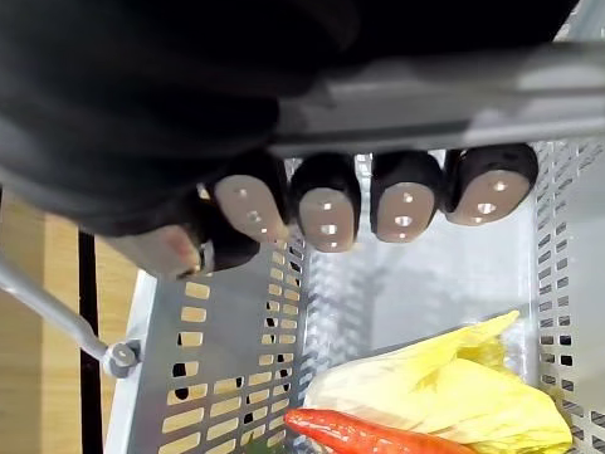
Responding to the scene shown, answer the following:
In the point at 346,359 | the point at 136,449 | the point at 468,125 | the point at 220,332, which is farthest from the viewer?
the point at 346,359

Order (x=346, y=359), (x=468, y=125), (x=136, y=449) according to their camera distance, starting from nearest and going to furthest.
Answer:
(x=468, y=125)
(x=136, y=449)
(x=346, y=359)

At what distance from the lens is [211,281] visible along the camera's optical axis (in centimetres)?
23.0

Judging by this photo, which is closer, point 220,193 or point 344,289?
point 220,193

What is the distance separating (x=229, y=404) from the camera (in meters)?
0.232

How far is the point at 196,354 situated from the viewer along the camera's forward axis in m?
0.214

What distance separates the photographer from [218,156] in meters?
0.067

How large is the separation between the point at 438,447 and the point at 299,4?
249 millimetres

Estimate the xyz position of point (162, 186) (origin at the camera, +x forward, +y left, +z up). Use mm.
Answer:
(67, 24, 7)

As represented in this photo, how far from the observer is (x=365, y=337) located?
1.066 feet

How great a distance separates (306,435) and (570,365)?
17.7 centimetres

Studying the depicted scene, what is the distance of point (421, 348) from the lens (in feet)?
0.885

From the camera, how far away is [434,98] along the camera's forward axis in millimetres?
64

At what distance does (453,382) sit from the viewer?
9.80 inches

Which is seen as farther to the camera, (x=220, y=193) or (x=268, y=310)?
(x=268, y=310)

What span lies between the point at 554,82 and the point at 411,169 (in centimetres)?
2.7

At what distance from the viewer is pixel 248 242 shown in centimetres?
10.1

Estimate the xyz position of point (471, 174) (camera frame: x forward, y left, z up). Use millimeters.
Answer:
(76, -34, 11)

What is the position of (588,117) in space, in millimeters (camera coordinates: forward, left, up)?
(61, -47, 18)

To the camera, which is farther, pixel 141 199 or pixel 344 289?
pixel 344 289

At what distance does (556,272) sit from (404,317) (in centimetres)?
12.4

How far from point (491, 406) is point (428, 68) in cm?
24.0

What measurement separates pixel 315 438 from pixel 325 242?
0.705ft
